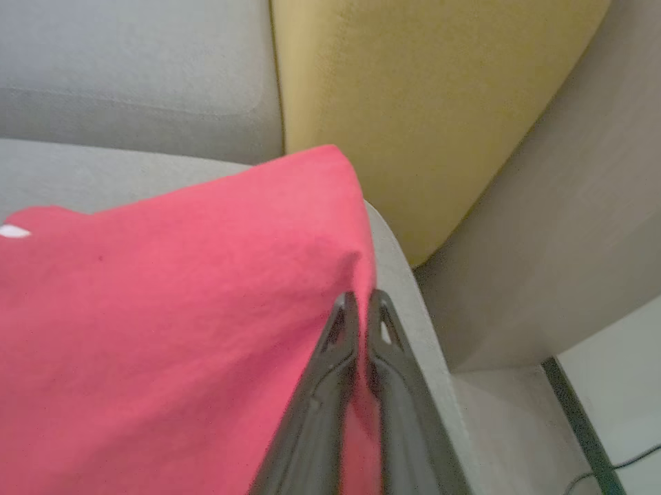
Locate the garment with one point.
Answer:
[160,329]

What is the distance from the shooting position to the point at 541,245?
446 millimetres

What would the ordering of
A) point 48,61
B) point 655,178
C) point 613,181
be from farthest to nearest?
1. point 48,61
2. point 613,181
3. point 655,178

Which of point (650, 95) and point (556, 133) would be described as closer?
point (650, 95)

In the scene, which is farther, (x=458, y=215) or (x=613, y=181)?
(x=458, y=215)

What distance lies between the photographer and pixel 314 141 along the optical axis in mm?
444

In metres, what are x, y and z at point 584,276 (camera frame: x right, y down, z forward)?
(0.326, 0.036, 0.405)

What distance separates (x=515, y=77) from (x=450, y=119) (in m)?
0.080

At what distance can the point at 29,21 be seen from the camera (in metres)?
0.448

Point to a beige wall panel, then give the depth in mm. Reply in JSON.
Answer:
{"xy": [606, 207], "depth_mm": 366}

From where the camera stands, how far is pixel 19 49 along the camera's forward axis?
413 mm

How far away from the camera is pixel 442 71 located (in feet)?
1.178

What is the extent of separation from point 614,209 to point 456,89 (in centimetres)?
22.6

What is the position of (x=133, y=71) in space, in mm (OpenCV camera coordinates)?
(-236, -211, 438)

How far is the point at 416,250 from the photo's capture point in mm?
573

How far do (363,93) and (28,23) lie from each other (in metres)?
0.429

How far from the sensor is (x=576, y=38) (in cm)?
34.5

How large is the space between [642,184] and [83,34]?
0.681 m

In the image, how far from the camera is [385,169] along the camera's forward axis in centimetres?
43.7
